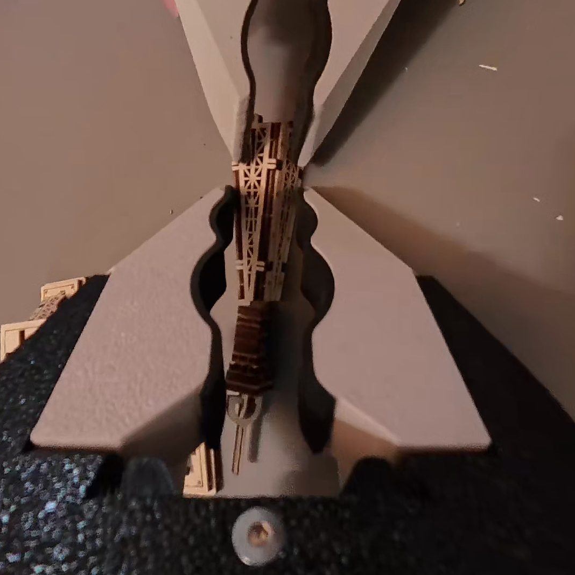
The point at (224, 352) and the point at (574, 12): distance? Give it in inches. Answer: about 6.1 inches
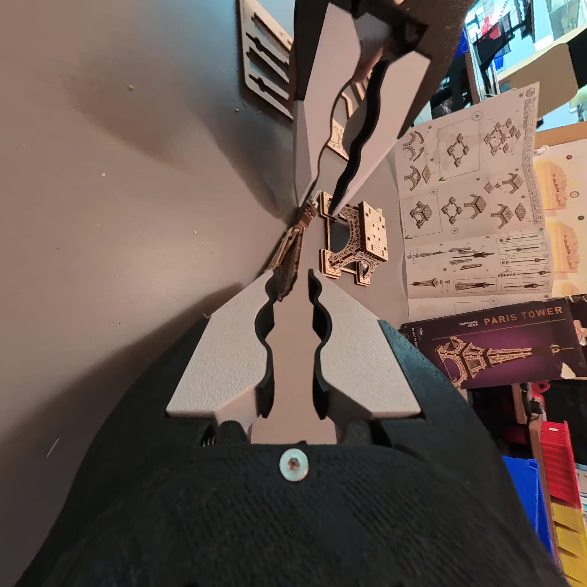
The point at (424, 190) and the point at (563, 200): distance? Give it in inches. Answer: about 6.8 inches
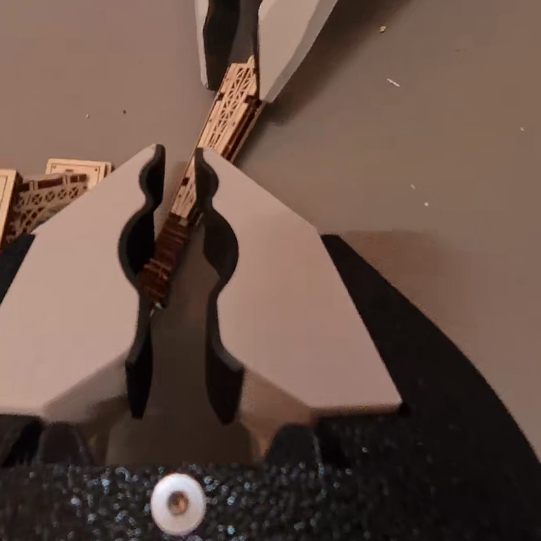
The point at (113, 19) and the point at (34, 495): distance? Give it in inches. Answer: about 7.3 inches
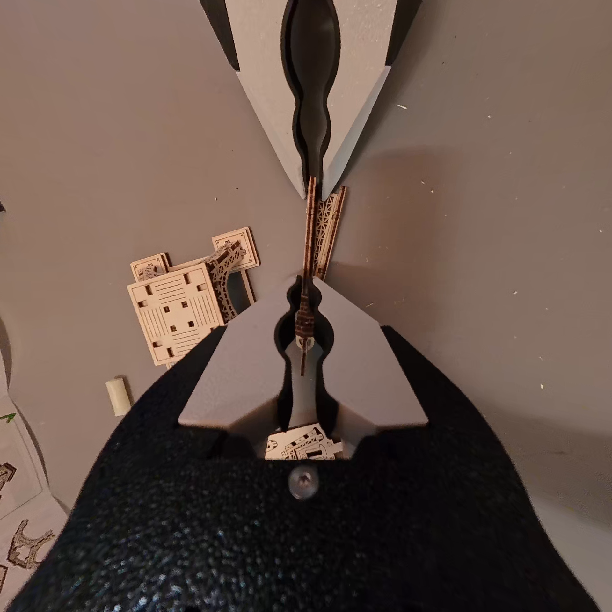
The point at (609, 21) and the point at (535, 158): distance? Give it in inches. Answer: about 2.8 inches
